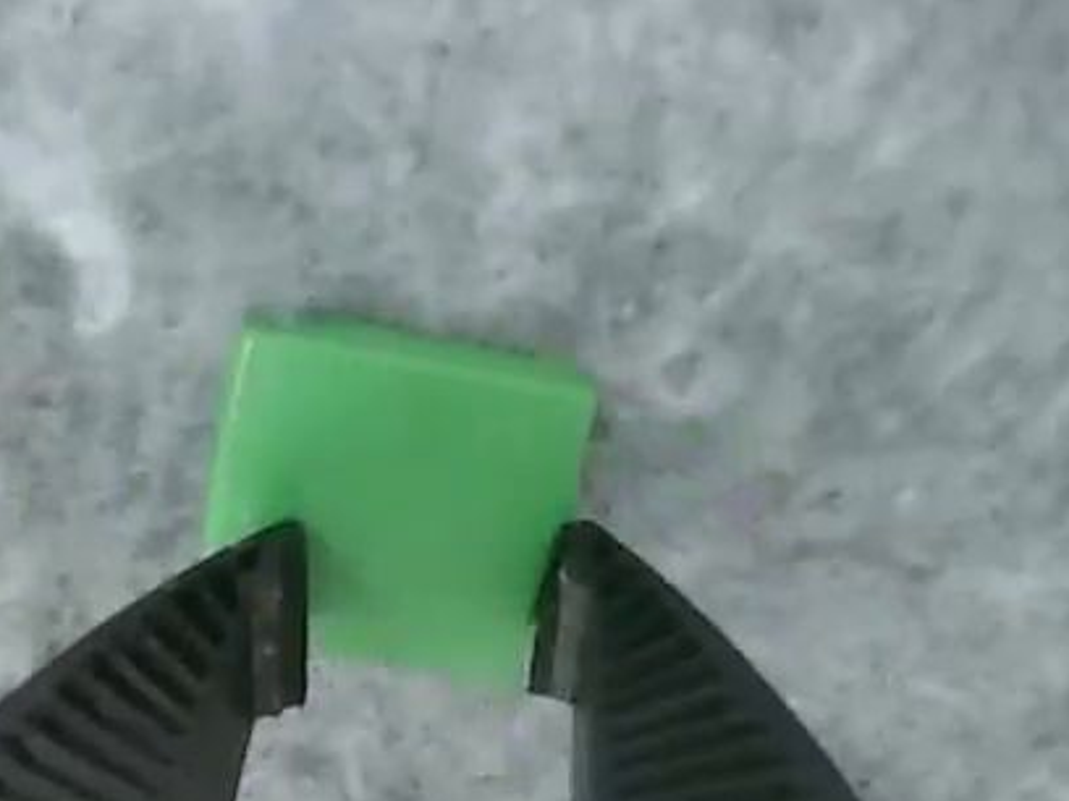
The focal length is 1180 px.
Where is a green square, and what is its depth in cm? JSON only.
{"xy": [410, 464], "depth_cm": 11.5}
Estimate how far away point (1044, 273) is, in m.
0.118
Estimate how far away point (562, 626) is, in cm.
11.2
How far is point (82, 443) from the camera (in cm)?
12.2
